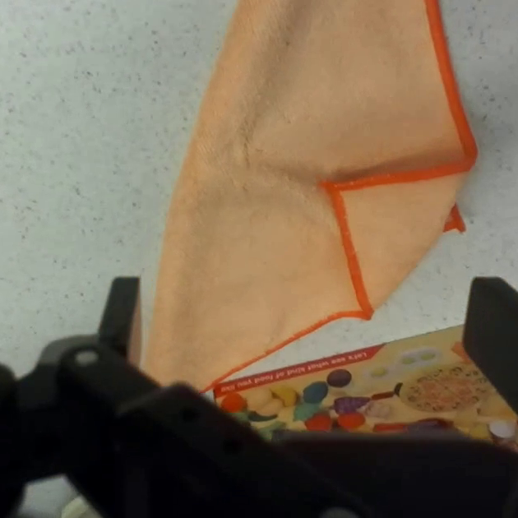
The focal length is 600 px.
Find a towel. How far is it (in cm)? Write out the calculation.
Position in the image: (330, 154)
Endpoints: (192, 136), (461, 184)
Span in pixels = √((461 − 192)² + (184 − 136)²) = 273 px
True span ≈ 15.8 cm
Distance = focal length × true span / span in pixels = 600 × 15.8 / 273 = 34.7 cm
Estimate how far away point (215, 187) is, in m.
0.334
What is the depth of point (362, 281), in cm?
36.7
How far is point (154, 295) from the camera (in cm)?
38.9
